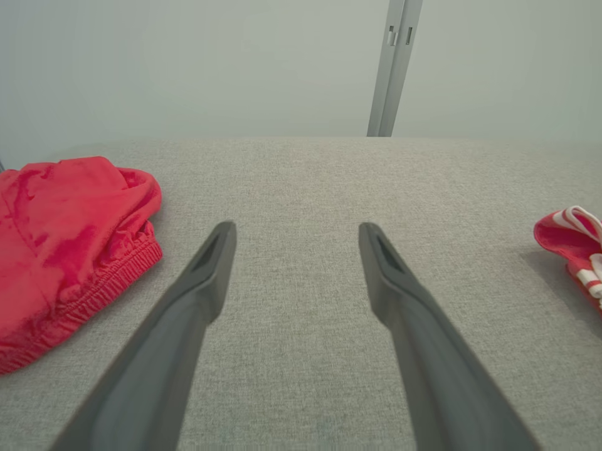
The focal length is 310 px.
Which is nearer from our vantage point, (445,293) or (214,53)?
(445,293)

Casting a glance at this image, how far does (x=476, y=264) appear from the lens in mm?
250

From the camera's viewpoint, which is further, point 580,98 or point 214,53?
point 580,98

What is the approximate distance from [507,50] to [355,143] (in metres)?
0.607

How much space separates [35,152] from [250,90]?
1.762 ft

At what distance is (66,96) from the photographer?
0.623 meters

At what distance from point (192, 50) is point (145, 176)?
1.536 ft

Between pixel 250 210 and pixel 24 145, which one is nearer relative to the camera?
pixel 250 210

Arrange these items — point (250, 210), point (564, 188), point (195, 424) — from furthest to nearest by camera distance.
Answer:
point (564, 188) > point (250, 210) > point (195, 424)

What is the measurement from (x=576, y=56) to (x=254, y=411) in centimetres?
108.8

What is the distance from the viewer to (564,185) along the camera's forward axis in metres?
0.367

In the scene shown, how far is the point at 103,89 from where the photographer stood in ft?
2.062

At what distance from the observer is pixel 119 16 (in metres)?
0.552

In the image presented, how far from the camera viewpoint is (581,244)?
0.233 meters

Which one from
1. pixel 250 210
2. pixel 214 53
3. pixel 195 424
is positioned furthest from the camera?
pixel 214 53

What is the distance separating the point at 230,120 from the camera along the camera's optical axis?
2.379ft

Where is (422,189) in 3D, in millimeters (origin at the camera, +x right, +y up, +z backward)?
(130, 39, -333)

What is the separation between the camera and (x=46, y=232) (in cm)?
20.3

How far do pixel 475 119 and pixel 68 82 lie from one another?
0.993 metres

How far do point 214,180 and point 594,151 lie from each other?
568mm

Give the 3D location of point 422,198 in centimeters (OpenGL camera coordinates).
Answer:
(12.4, 2.8, -31.9)

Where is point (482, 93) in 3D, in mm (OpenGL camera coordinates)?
(469, 341, -793)

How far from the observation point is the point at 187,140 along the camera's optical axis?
409mm
